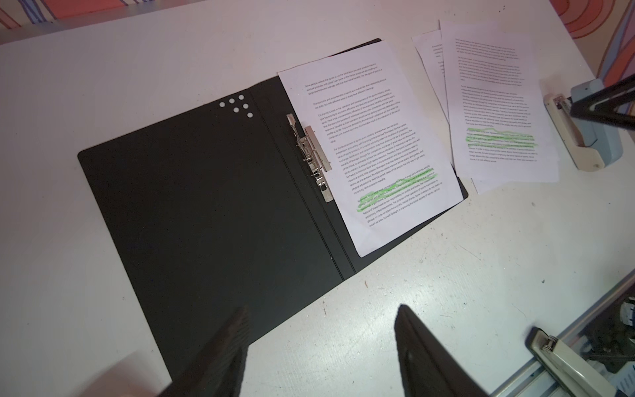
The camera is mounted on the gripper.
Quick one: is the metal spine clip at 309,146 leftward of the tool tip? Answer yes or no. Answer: yes
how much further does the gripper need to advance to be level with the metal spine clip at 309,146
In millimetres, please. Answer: 277 mm
